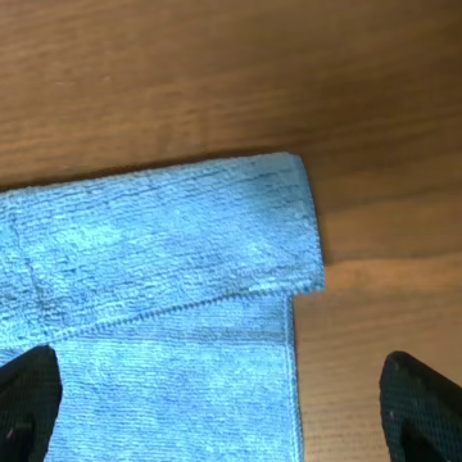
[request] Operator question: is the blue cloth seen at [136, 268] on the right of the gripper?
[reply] No.
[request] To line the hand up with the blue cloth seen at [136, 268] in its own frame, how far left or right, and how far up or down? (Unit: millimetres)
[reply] Left 41 millimetres, down 35 millimetres.
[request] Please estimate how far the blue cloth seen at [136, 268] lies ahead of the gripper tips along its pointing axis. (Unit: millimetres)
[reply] 112 millimetres.
